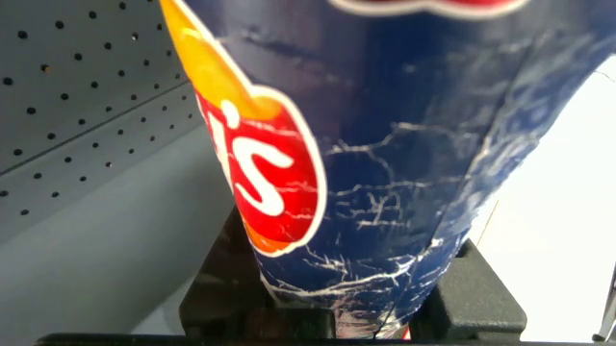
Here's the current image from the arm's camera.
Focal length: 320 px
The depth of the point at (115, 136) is 30.0 cm.
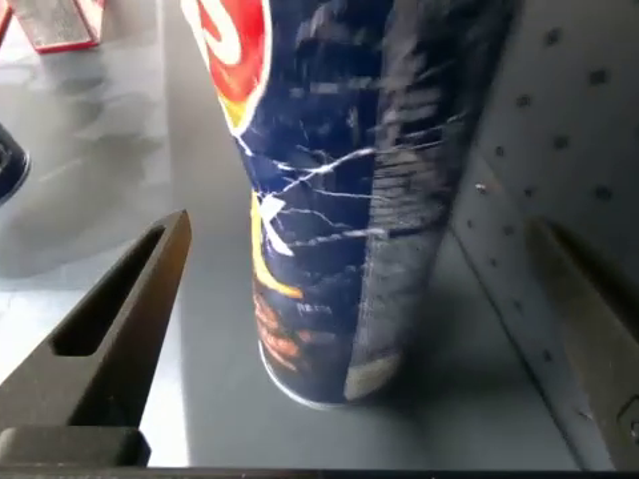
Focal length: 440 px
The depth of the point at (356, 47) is 7.2 cm.
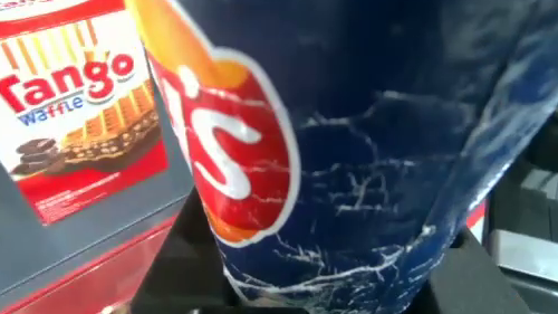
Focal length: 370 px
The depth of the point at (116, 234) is 23.8 cm.
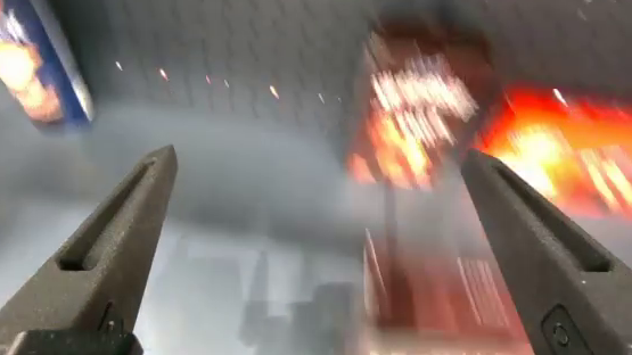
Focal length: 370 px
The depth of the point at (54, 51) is 34.4 cm.
